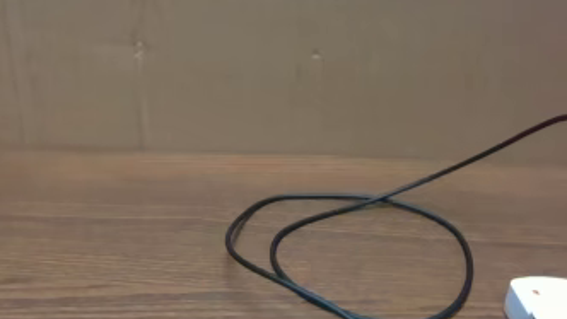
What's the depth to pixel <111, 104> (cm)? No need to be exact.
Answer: From the viewpoint of this photo, pixel <111, 104> is 62 centimeters away.
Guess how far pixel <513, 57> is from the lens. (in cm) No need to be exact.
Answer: The scene depth at pixel <513, 57> is 59 centimeters.
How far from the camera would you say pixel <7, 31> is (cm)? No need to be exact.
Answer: The range from the camera to pixel <7, 31> is 59 centimeters.
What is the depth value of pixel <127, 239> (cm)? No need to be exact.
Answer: Along the camera's viewing axis, pixel <127, 239> is 46 centimeters out.
